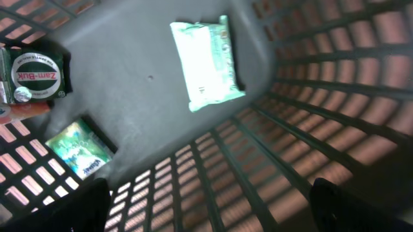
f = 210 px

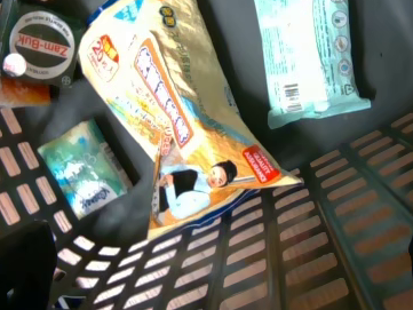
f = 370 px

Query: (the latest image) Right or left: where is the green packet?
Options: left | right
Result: right
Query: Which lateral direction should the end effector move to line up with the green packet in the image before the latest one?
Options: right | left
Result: left
